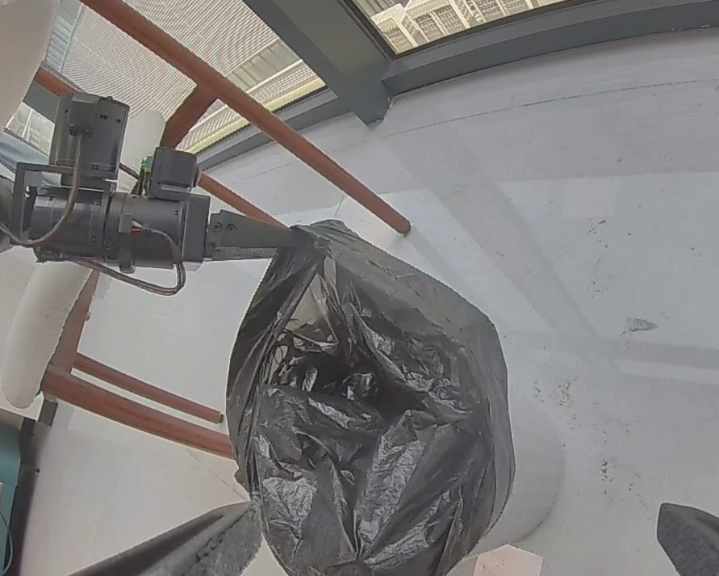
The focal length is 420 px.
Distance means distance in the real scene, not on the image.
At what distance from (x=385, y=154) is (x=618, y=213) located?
53.8 centimetres

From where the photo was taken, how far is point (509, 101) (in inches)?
27.42

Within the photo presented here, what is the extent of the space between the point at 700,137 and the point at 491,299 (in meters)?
0.37

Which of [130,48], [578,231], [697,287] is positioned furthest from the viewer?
[130,48]

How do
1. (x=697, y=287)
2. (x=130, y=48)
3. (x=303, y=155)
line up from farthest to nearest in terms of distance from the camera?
1. (x=130, y=48)
2. (x=303, y=155)
3. (x=697, y=287)

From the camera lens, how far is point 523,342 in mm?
482

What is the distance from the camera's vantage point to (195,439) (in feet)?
1.57

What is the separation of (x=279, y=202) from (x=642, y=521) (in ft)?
3.45

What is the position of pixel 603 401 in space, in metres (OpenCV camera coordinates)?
(0.256, 0.121, 0.383)

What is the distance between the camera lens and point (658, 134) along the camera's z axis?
46.1cm

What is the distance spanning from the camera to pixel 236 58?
1147mm

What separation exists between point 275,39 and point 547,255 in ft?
3.06

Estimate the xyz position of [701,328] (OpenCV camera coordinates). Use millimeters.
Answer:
(351, 39, 336)

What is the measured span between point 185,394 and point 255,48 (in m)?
0.92

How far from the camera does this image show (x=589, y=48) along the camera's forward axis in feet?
2.03

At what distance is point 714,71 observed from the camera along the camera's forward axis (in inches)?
16.91

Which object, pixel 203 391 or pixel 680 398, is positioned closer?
pixel 680 398

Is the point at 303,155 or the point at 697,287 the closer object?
the point at 697,287

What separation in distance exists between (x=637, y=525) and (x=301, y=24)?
99.2cm

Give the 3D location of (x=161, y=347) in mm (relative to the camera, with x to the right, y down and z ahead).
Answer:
(-611, 173, 1259)

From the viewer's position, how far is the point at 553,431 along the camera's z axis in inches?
16.06

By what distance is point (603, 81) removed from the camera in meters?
0.57
